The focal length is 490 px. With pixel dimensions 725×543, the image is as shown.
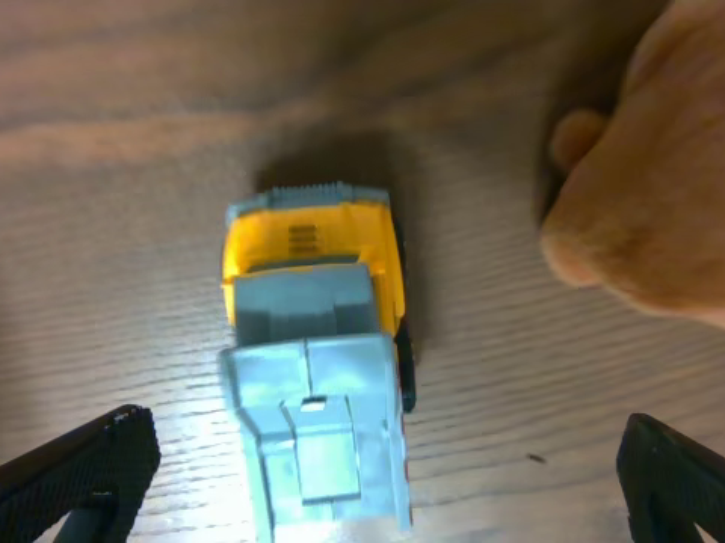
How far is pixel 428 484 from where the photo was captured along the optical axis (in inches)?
8.43

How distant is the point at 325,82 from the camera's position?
0.604 feet

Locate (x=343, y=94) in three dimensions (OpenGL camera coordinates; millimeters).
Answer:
(-7, 67, -185)

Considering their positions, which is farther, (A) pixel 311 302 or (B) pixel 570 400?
(B) pixel 570 400

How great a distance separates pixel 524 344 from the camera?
20.3 centimetres

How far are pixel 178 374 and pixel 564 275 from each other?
0.524 feet

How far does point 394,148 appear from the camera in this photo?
0.189 m

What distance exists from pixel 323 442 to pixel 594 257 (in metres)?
0.100

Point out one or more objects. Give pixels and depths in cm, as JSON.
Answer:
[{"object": "yellow-and-grey toy truck", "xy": [317, 376], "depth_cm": 12.9}]

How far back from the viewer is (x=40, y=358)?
202 mm

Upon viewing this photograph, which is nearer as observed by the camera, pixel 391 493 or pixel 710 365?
pixel 391 493

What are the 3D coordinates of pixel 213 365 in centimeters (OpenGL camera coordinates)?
(-6.1, -3.9, -20.3)

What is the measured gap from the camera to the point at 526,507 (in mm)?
217

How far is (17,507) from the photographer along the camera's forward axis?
6.4 cm

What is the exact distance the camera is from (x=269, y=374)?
0.129 m

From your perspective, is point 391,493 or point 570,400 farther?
point 570,400

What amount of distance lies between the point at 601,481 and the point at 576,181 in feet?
0.457

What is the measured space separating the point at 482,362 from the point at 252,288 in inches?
4.45
